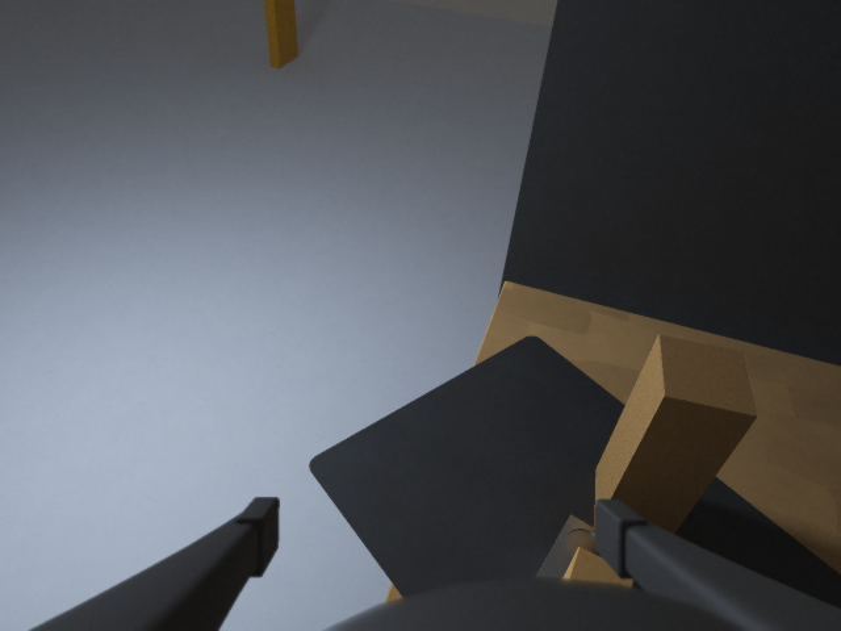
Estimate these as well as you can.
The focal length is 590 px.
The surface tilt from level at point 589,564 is 0°.
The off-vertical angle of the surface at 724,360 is 90°.
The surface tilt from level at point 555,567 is 0°.
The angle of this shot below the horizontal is 42°.
